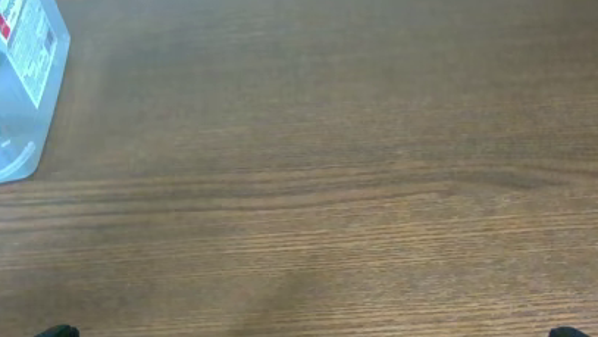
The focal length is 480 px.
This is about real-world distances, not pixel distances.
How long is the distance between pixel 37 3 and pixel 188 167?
6.26 inches

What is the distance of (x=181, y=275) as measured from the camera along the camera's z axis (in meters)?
0.246

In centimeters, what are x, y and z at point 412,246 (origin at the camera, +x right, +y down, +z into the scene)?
(5.9, 4.0, 24.5)

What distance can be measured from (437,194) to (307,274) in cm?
8.6

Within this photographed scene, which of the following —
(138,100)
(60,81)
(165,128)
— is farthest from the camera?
(60,81)

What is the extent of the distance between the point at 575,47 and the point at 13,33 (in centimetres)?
37.5

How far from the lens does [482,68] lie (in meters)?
0.335

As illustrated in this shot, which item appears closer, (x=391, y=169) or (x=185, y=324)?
(x=185, y=324)

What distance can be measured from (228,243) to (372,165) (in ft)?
0.314

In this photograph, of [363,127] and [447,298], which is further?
[363,127]

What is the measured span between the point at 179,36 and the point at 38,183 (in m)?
0.166

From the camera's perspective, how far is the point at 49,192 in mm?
294

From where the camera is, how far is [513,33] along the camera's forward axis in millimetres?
360

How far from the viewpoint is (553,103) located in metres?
0.305

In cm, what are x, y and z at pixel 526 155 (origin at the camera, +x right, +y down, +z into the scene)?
(13.5, -0.8, 27.8)

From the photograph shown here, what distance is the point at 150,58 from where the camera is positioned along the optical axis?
1.245ft

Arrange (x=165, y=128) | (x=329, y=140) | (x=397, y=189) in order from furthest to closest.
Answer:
(x=165, y=128)
(x=329, y=140)
(x=397, y=189)

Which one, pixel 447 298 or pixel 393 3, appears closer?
pixel 447 298

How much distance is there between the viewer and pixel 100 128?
32.8 centimetres

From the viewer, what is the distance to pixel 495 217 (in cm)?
25.2

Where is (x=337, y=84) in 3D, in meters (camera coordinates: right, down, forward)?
(0.027, -0.059, 0.337)

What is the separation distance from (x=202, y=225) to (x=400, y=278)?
0.111 metres

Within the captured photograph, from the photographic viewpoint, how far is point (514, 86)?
320 millimetres
